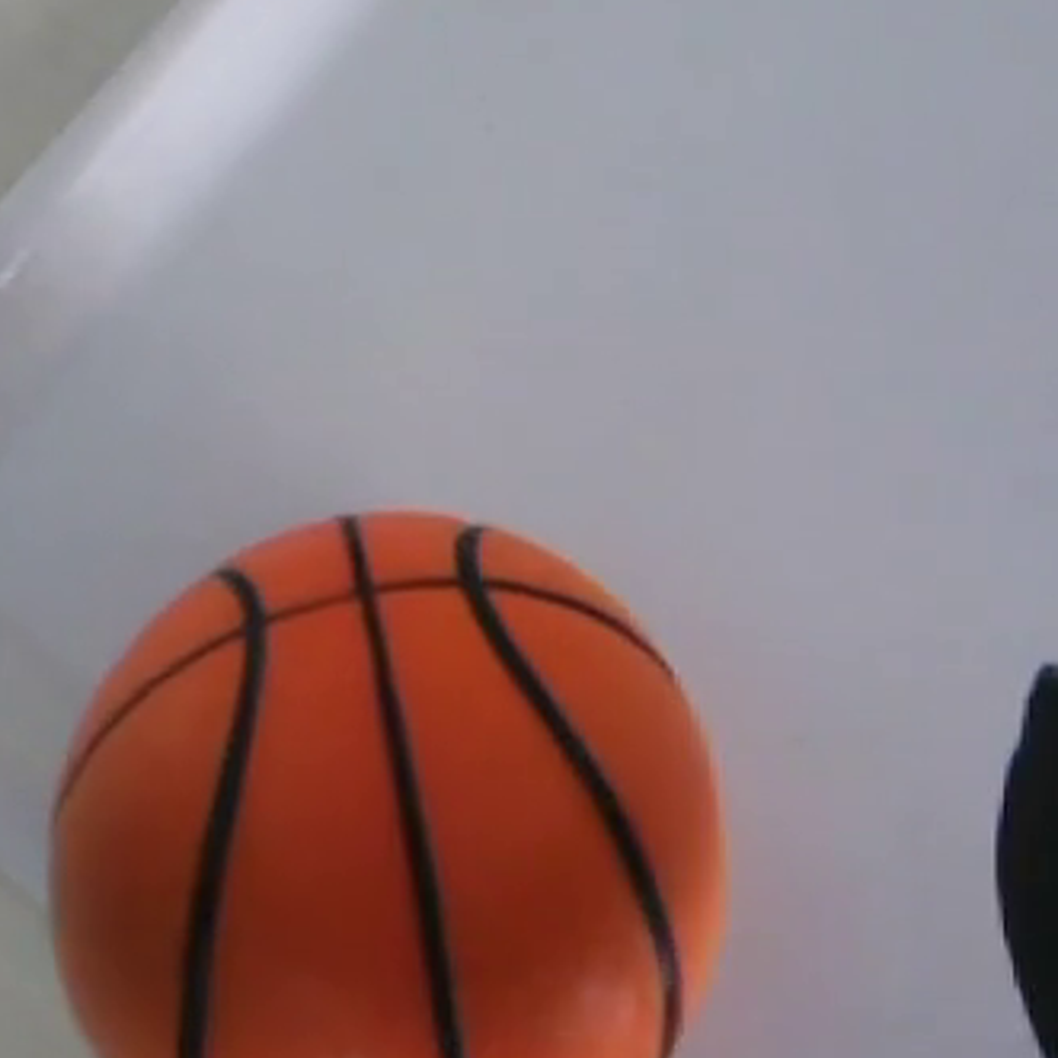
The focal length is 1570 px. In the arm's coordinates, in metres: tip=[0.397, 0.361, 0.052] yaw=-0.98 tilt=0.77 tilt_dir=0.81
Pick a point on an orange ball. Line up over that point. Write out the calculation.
Orange ball: pixel (388, 848)
Spot straight below the gripper: (464, 776)
Error right in the picture ≈ -0.005 m
Error up in the picture ≈ -0.006 m
Picture right, in the arm's axes = (cos(yaw), sin(yaw)) = (cos(-0.98), sin(-0.98)) = (0.557, -0.830)
Picture up, in the arm's axes = (-sin(yaw), cos(yaw)) = (0.830, 0.557)
Move = error right × picture right + error up × picture up = -0.005 × (0.557, -0.830) + (-0.006) × (0.830, 0.557) = (-0.008, 0.001) m
Goal = tip + move = (0.397, 0.361) + (-0.008, 0.001) = (0.389, 0.362) m
Distance to move = √((-0.008)² + 0.001²) = 0.008 m
Lined up already (within 0.02 m)? 0.008 < 0.02, so yes
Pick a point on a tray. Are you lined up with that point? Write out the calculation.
Tray: pixel (989, 171)
Spot straight below the gripper: (464, 776)
Error right in the picture ≈ 0.053 m
Error up in the picture ≈ 0.077 m
Picture right, in the arm's axes = (cos(yaw), sin(yaw)) = (cos(-0.98), sin(-0.98)) = (0.557, -0.830)
Picture up, in the arm's axes = (-sin(yaw), cos(yaw)) = (0.830, 0.557)
Move = error right × picture right + error up × picture up = 0.053 × (0.557, -0.830) + 0.077 × (0.830, 0.557) = (0.093, -0.001) m
Goal = tip + move = (0.397, 0.361) + (0.093, -0.001) = (0.490, 0.360) m
Distance to move = √(0.093² + (-0.001)²) = 0.093 m
Lined up (within 0.02 m)? 0.093 ≥ 0.02, so no
